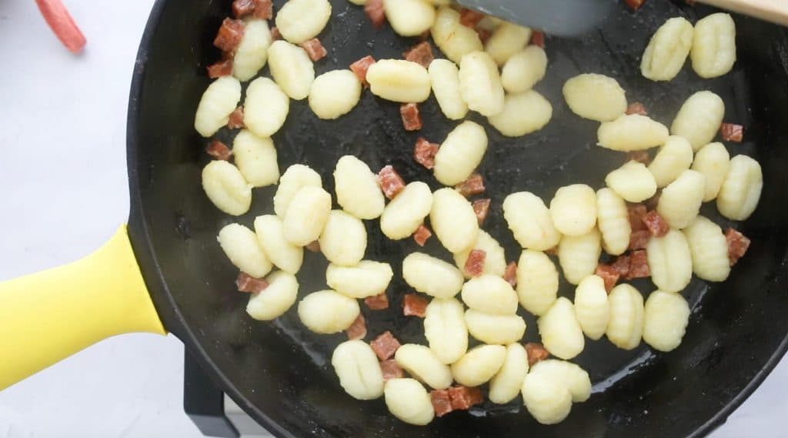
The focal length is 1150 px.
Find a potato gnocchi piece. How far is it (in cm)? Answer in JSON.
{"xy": [632, 133], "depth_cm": 48.3}
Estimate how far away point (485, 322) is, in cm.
48.6
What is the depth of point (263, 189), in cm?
50.6
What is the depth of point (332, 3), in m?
0.51
